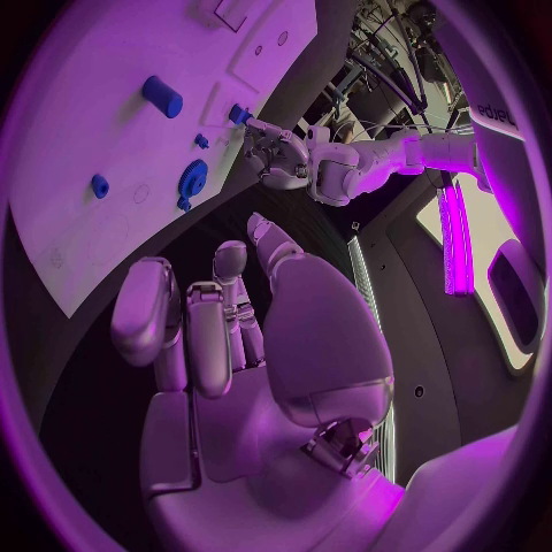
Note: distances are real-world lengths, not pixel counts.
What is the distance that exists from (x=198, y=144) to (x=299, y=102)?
0.409 meters

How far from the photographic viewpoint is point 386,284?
1.586 m

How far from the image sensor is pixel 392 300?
1.427 metres

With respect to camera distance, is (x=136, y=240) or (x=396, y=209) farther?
(x=396, y=209)

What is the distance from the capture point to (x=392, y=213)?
1978 millimetres

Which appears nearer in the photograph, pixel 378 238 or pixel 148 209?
pixel 148 209

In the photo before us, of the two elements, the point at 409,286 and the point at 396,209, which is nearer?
the point at 409,286

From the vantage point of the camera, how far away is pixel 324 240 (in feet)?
6.826

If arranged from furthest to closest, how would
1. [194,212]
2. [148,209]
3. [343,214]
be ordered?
[343,214]
[194,212]
[148,209]

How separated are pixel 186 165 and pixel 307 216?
1.995 metres

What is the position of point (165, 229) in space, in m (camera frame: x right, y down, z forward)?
(-0.219, -0.077, 0.268)

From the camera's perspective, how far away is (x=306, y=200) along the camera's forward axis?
2.261 m

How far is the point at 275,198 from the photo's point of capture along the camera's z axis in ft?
5.381

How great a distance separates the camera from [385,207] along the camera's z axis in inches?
85.55

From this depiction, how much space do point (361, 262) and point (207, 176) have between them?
2418mm

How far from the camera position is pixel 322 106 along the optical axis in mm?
1225

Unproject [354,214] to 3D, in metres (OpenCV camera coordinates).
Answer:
(1.450, -0.864, 2.403)

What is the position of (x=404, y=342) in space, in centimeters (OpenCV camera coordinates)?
(126.4, 50.6, 110.8)

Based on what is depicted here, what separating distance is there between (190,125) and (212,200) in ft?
0.868

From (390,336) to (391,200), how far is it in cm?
195.3

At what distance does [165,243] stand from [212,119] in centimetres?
23.7

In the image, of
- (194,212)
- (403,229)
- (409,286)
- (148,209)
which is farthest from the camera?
(403,229)

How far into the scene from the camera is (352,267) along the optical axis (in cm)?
233.1
